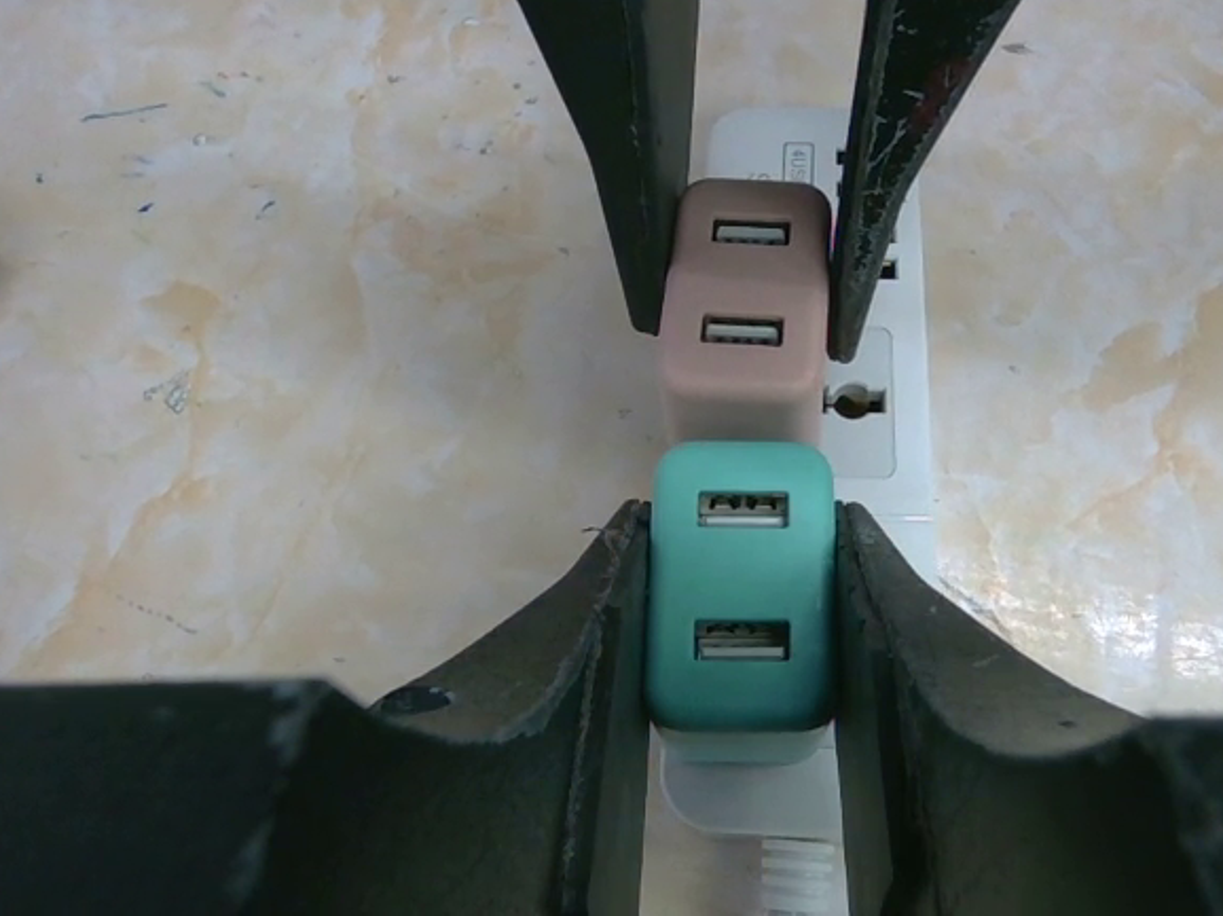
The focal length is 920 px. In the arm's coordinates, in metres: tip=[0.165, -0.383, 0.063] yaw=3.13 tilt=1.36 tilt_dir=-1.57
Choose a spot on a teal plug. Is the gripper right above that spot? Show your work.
Teal plug: pixel (739, 623)
Going straight down, the gripper lands at: (745, 526)
Gap right in the picture ≈ 0.000 m
Gap up in the picture ≈ -0.021 m
Picture right, in the arm's axes = (cos(yaw), sin(yaw)) = (cos(3.13), sin(3.13)) = (-1.000, 0.012)
Picture up, in the arm's axes = (-sin(yaw), cos(yaw)) = (-0.012, -1.000)
Move = gap right × picture right + gap up × picture up = 0.000 × (-1.000, 0.012) + (-0.021) × (-0.012, -1.000) = (0.000, 0.021) m
Target = tip + move = (0.165, -0.383) + (0.000, 0.021) = (0.165, -0.362) m
Length of the move = √(0.000² + 0.021²) = 0.021 m
Lined up (within 0.02 m)? 0.021 ≥ 0.02, so no
